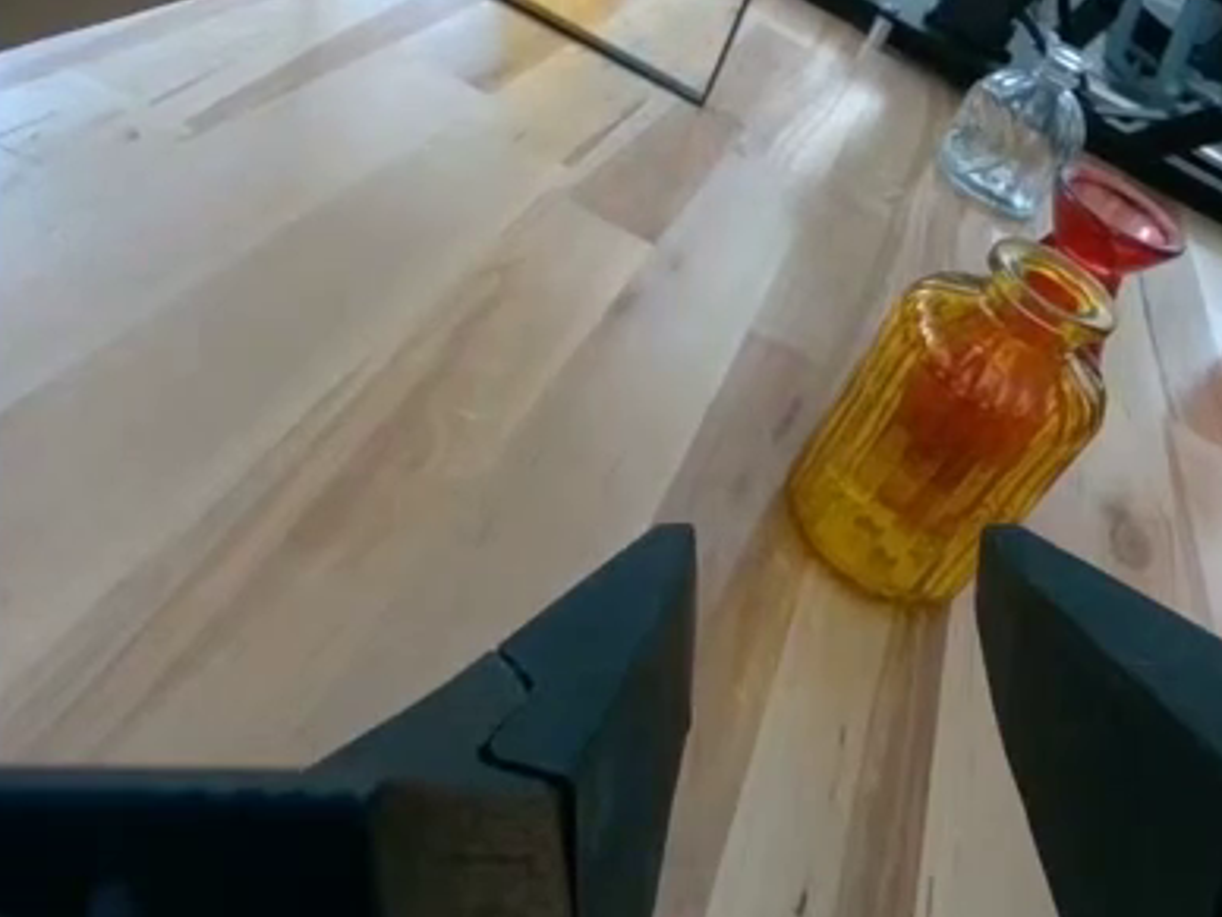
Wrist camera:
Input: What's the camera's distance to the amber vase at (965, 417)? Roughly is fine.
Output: The amber vase at (965, 417) sits about 25 cm away.
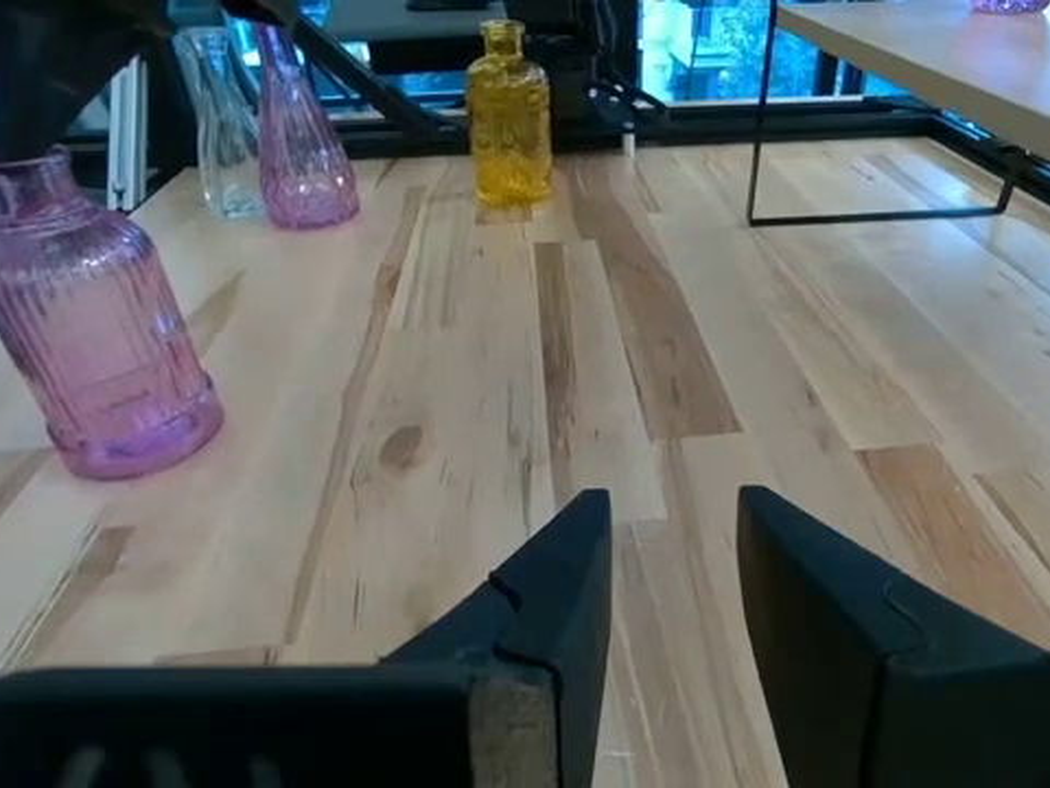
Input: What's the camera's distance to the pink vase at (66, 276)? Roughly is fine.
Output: The pink vase at (66, 276) sits about 26 cm away.
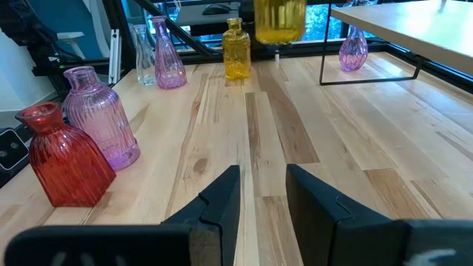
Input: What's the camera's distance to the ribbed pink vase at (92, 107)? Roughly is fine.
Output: The ribbed pink vase at (92, 107) sits about 27 cm away.
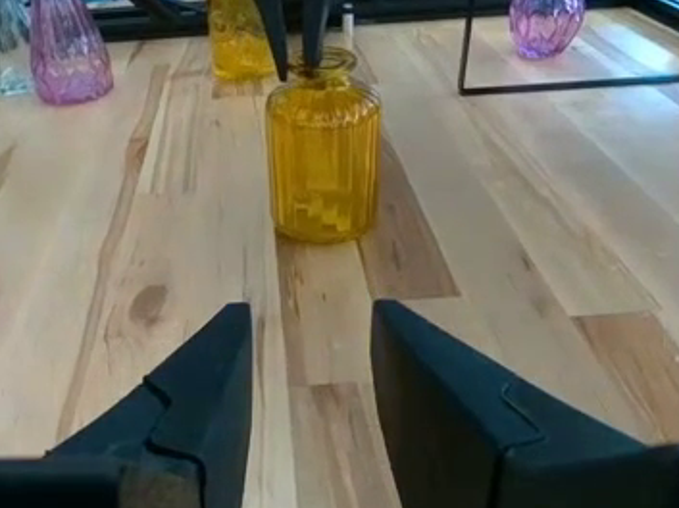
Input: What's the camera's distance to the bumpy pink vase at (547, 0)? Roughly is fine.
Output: The bumpy pink vase at (547, 0) sits about 54 cm away.
